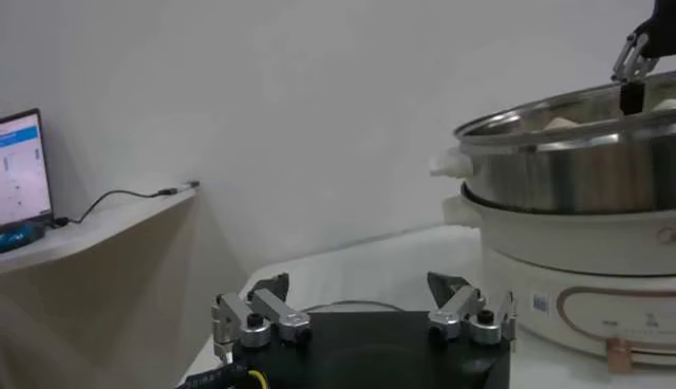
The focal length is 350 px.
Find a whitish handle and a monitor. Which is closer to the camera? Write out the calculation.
Whitish handle: pixel (451, 162), depth ≈ 37.8 cm
Monitor: pixel (24, 183), depth ≈ 71.4 cm
Comparison: 37.8 < 71.4
Closer to the camera: whitish handle
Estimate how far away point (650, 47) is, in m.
0.369
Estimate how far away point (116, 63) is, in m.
0.699
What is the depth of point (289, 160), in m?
0.725
